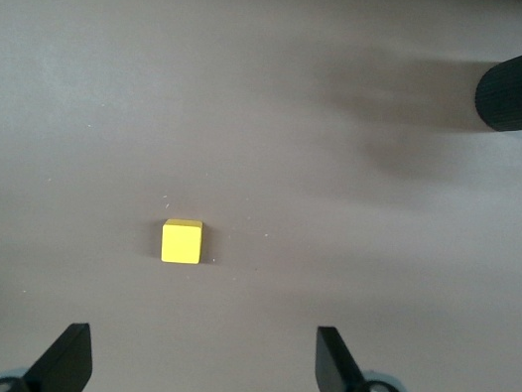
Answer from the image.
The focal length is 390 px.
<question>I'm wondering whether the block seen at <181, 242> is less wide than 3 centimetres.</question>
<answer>no</answer>
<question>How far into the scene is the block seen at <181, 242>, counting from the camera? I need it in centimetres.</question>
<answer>49.2 centimetres</answer>
